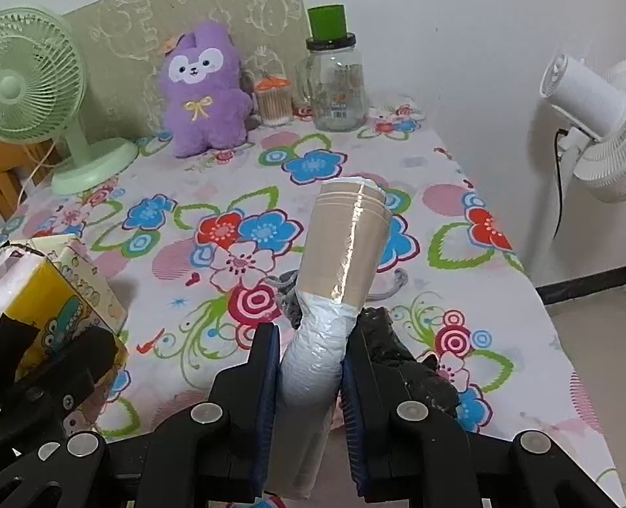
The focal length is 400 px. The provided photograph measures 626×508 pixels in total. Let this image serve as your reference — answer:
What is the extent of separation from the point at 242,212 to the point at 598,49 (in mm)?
807

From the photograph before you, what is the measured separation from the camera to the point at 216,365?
11.52 inches

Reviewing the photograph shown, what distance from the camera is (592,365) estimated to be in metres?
0.946

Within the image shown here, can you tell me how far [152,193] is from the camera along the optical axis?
1.701 feet

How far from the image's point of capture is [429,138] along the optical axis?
531mm

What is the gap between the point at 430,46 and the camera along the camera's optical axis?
0.633m

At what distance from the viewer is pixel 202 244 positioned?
407 millimetres

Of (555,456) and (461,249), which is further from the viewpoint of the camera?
(461,249)

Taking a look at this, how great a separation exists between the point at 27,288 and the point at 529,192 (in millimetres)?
961

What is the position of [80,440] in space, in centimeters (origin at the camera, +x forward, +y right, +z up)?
(6.6, -4.7, -3.9)

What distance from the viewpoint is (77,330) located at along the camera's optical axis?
0.413 feet

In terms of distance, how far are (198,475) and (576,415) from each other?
254 mm

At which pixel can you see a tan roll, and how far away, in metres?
(342,243), 0.105 metres

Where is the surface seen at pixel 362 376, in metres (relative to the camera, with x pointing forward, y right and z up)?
(0.093, 0.012, -0.029)

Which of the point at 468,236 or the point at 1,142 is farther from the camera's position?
the point at 1,142

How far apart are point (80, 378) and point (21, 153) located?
31.71 inches

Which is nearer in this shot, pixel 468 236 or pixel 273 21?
pixel 468 236

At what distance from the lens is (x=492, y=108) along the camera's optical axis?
2.333 feet
